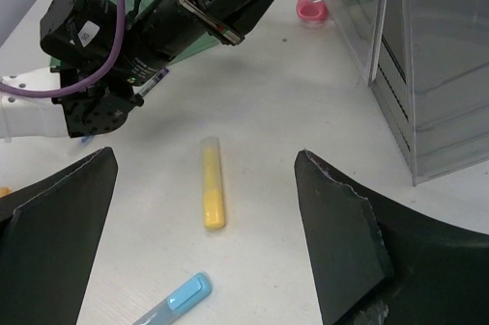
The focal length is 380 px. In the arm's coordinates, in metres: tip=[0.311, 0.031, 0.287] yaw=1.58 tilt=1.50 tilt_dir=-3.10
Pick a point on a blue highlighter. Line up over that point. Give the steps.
Blue highlighter: at (196, 288)
Where the gripper would land: (332, 284)
Gap right in the image ≈ -0.135 m
Gap up in the image ≈ 0.002 m
Image right, in the arm's axes = (cos(yaw), sin(yaw)) = (cos(1.58), sin(1.58)) = (-0.009, 1.000)
Image up, in the arm's axes = (-sin(yaw), cos(yaw)) = (-1.000, -0.009)
Move = gap right × image right + gap up × image up = -0.135 × (-0.009, 1.000) + 0.002 × (-1.000, -0.009) = (-0.001, -0.135) m
Target = tip + move = (0.311, 0.031) + (-0.001, -0.135) = (0.310, -0.104) m
Length of the move = √((-0.001)² + (-0.135)²) = 0.135 m
Lined up already (within 0.02 m)? 0.135 ≥ 0.02, so no
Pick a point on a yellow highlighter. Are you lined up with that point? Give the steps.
Yellow highlighter: at (214, 210)
Where the gripper would land: (332, 284)
Gap right in the image ≈ -0.114 m
Gap up in the image ≈ 0.082 m
Image right, in the arm's axes = (cos(yaw), sin(yaw)) = (cos(1.58), sin(1.58)) = (-0.009, 1.000)
Image up, in the arm's axes = (-sin(yaw), cos(yaw)) = (-1.000, -0.009)
Move = gap right × image right + gap up × image up = -0.114 × (-0.009, 1.000) + 0.082 × (-1.000, -0.009) = (-0.081, -0.115) m
Target = tip + move = (0.311, 0.031) + (-0.081, -0.115) = (0.230, -0.084) m
Length of the move = √((-0.081)² + (-0.115)²) = 0.141 m
Lined up (within 0.02 m)? 0.141 ≥ 0.02, so no
